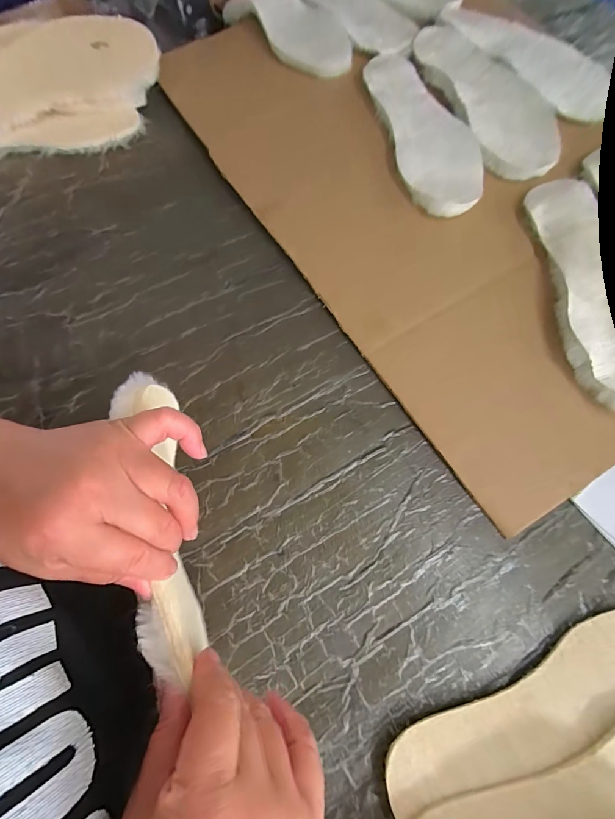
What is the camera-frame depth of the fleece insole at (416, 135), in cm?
46.3
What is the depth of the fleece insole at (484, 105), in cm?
47.5
